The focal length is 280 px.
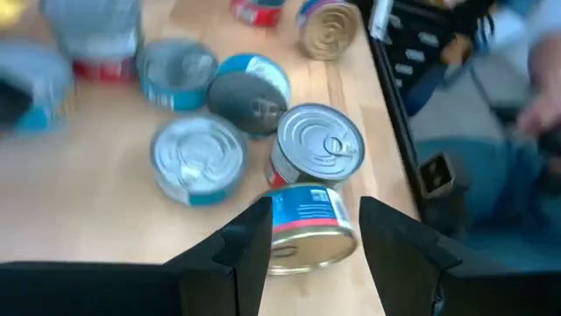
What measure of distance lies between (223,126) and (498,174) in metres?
0.54

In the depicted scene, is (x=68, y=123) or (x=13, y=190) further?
(x=68, y=123)

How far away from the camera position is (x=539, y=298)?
36 mm

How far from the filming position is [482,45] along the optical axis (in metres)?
0.68

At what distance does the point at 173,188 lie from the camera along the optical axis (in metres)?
0.24

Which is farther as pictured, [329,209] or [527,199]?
[527,199]

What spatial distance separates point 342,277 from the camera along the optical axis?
0.26 metres

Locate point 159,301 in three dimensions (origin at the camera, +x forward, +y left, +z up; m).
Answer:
(0.036, 0.016, -0.018)

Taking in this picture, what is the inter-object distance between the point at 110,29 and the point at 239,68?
13.4 cm

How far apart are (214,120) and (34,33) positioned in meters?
0.23

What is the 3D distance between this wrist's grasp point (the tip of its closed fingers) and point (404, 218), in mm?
37

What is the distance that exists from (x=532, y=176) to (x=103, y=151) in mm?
669

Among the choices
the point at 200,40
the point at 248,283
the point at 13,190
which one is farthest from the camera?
the point at 200,40

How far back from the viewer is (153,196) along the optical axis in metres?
0.26

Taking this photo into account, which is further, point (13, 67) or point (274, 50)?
point (274, 50)

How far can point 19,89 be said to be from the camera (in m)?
0.20

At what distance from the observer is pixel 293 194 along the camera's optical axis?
206 mm

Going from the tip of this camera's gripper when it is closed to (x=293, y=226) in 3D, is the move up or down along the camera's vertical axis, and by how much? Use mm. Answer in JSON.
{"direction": "down", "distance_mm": 24}

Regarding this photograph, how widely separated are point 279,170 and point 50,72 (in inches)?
9.10

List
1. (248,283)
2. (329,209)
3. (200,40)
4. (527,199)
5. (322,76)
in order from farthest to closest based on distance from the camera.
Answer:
(527,199)
(322,76)
(200,40)
(329,209)
(248,283)

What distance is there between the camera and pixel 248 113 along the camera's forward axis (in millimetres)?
294

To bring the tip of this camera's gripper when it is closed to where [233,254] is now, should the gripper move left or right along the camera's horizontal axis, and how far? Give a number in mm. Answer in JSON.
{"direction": "left", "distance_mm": 21}

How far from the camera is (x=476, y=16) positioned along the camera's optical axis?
0.64 meters

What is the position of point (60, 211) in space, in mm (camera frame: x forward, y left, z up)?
(228, 180, -42)

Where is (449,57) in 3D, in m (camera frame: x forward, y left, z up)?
(0.692, -0.409, 0.253)

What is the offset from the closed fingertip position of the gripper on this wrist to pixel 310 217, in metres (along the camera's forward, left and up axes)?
(0.082, -0.009, -0.019)

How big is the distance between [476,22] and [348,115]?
1.657ft
